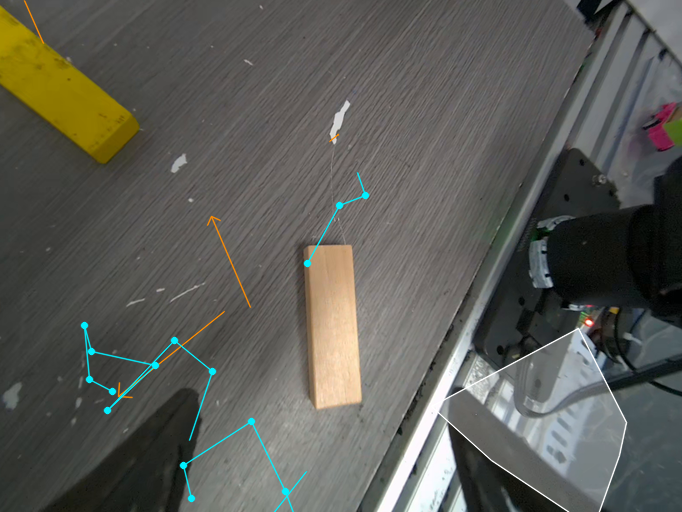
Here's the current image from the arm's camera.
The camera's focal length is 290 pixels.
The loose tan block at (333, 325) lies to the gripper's right.
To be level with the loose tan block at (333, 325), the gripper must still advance 7.4 centimetres.
